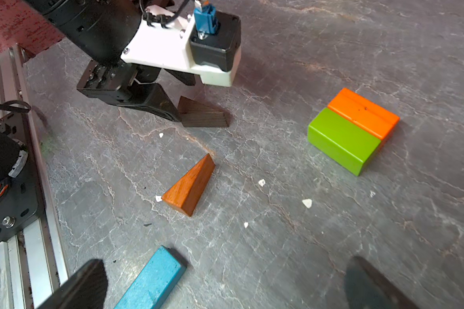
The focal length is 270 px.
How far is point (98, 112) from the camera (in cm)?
39.5
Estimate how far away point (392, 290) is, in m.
0.08
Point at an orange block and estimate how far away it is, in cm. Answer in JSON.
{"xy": [377, 121], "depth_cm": 25.6}
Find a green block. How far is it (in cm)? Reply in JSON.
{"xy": [338, 137], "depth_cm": 25.7}
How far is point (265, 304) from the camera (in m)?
0.23
